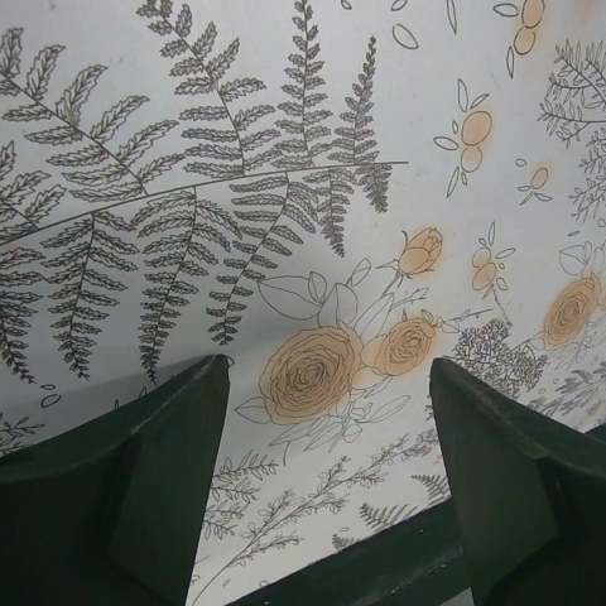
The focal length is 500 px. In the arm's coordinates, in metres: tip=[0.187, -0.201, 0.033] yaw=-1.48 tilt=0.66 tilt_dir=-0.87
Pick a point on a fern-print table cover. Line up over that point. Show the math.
Fern-print table cover: at (332, 195)
Where the gripper would land: (298, 339)
Error right in the picture ~ 0.011 m
Error up in the picture ~ 0.047 m
Picture right, in the arm's axes = (cos(yaw), sin(yaw)) = (cos(-1.48), sin(-1.48)) = (0.091, -0.996)
Picture up, in the arm's axes = (-sin(yaw), cos(yaw)) = (0.996, 0.091)
Move = error right * picture right + error up * picture up = 0.011 * (0.091, -0.996) + 0.047 * (0.996, 0.091) = (0.048, -0.007) m
Goal = tip + move = (0.187, -0.201) + (0.048, -0.007) = (0.235, -0.208) m
Length of the move = sqrt(0.048**2 + (-0.007)**2) = 0.049 m
Lined up to begin with (within 0.02 m)? 0.049 >= 0.02, so no
